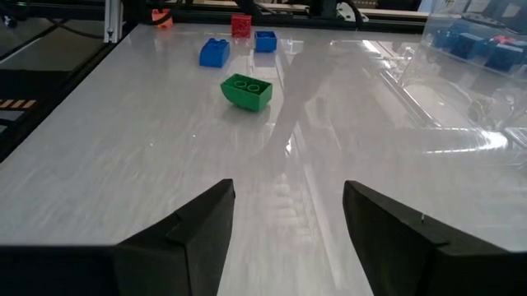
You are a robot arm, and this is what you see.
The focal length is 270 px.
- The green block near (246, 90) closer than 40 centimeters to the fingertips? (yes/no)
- Yes
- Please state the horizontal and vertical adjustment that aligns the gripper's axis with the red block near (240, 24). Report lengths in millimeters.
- Left by 48 millimeters, up by 91 millimeters
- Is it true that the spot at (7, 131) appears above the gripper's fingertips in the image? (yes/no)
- Yes
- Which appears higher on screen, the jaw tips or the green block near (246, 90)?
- The green block near (246, 90)
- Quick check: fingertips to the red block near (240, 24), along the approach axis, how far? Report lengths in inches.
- 15.7 inches
